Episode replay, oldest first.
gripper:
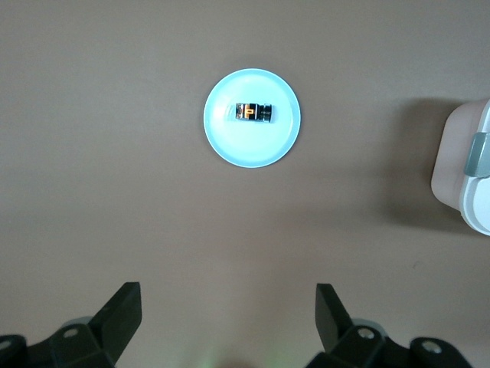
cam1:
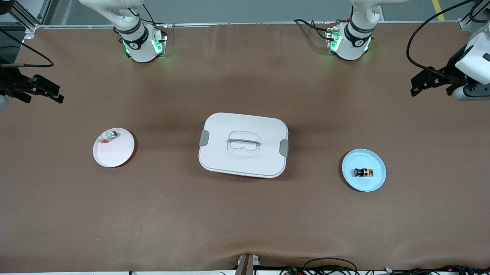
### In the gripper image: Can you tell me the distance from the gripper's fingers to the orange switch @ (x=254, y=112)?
17.0 inches

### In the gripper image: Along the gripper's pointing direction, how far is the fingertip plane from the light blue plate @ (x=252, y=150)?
17.3 inches

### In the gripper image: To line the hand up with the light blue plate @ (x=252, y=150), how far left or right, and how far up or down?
0.8 inches to the right, 3.8 inches up

